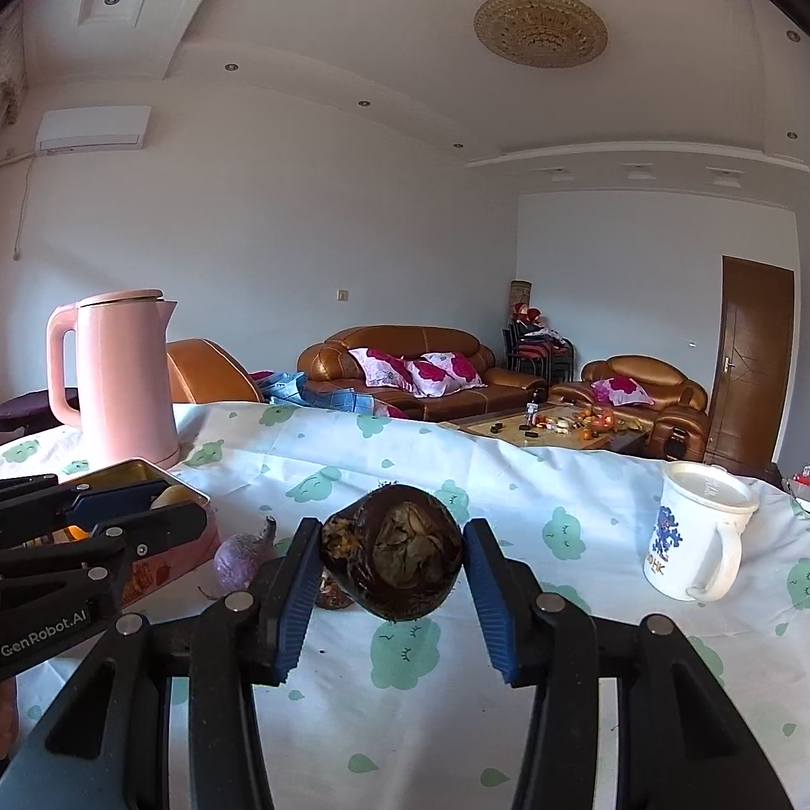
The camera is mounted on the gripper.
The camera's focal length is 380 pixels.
[request] Measuring horizontal pixel position from the image's left edge, is the white mug farther from that edge than the larger dark brown fruit located at [392, 552]?
a: no
b: yes
[reply] b
[request] Pulled directly away from the camera, would the white mug lead the way ahead of the larger dark brown fruit located at [392, 552]?
a: no
b: yes
[reply] b
[request] Would panning the wrist camera slightly left bring the white mug nearer the image centre?
a: yes
b: no
[reply] b
[request] A helper must lay a rope straight from the camera to one object. Which requires the longest rope, the white mug or the larger dark brown fruit located at [392, 552]?
a: the white mug
b: the larger dark brown fruit
[reply] a
